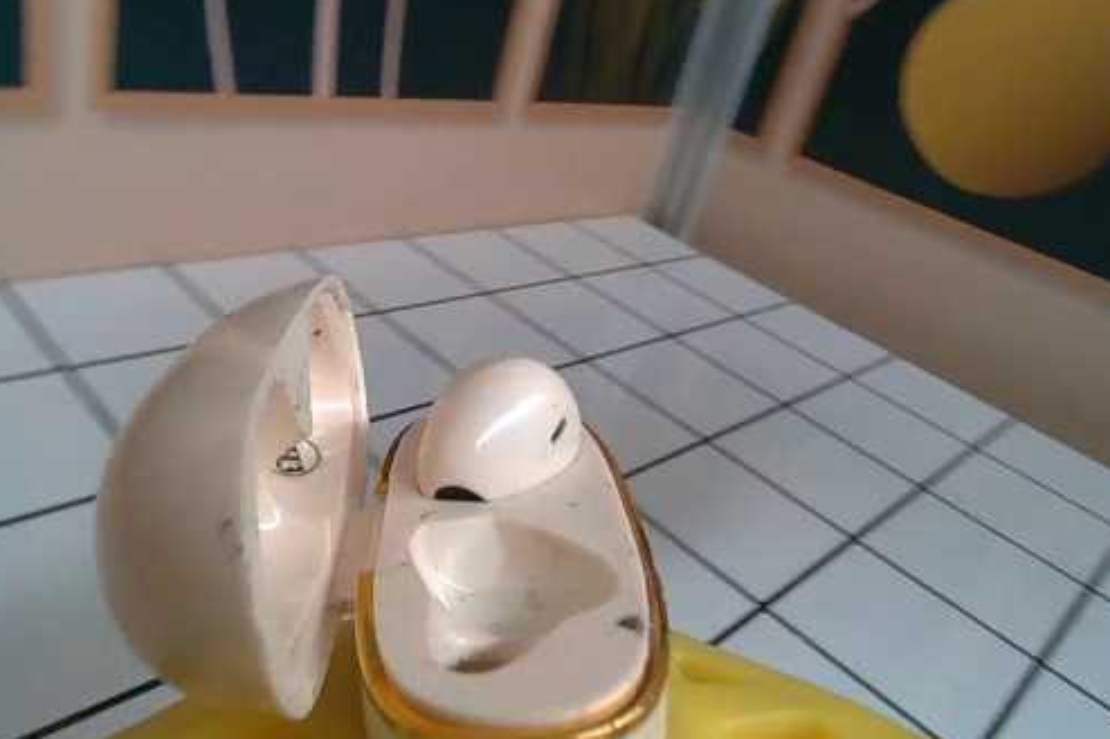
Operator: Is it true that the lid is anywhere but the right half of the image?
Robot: yes
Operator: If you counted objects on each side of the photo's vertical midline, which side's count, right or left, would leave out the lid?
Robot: right
